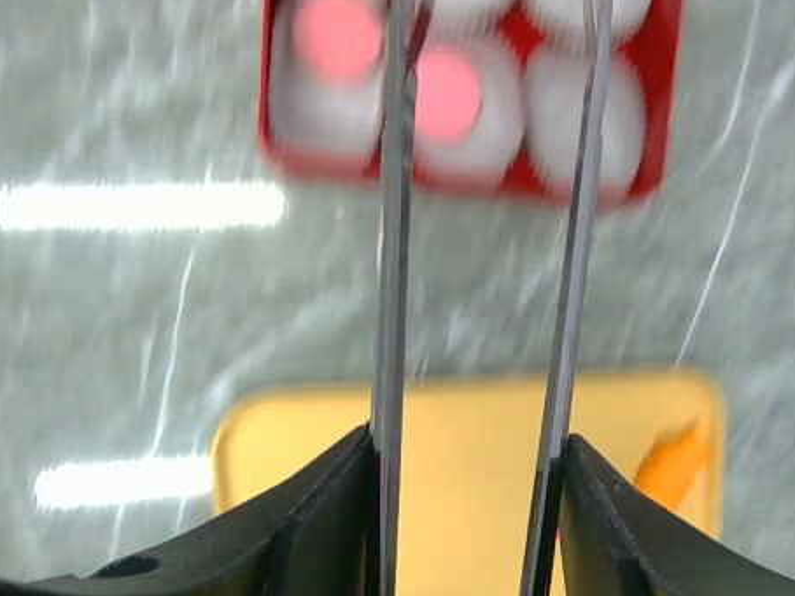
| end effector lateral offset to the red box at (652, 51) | right 8.6 cm |
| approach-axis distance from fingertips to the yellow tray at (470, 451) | 13.9 cm |
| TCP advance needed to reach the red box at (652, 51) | 28.1 cm |
